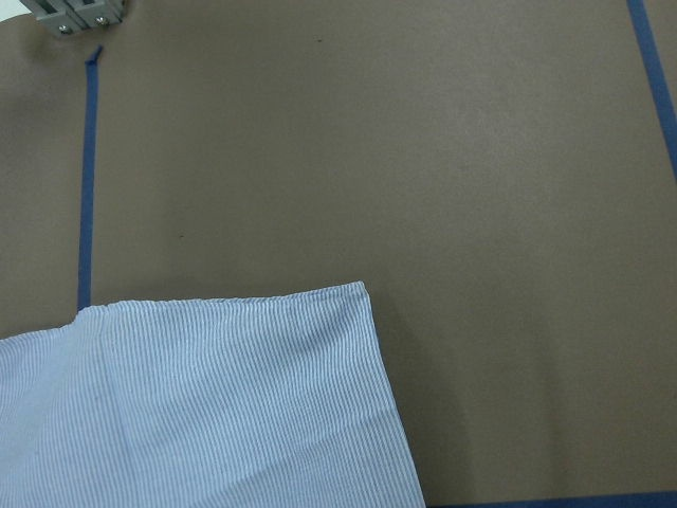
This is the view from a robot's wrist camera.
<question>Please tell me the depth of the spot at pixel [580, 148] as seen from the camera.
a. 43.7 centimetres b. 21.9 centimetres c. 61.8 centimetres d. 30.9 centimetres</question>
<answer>d. 30.9 centimetres</answer>
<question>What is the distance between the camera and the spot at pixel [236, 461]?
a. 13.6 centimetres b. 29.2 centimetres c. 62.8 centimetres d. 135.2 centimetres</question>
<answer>b. 29.2 centimetres</answer>
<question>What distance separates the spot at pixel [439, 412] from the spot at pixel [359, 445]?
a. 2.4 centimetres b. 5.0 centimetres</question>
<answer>b. 5.0 centimetres</answer>
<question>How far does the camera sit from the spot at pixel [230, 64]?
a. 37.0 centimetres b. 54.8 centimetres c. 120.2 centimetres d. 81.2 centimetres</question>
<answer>a. 37.0 centimetres</answer>
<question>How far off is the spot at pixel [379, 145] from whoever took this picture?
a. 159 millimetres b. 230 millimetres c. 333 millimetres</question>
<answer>c. 333 millimetres</answer>
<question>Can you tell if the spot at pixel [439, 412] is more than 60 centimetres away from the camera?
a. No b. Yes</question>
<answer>a. No</answer>
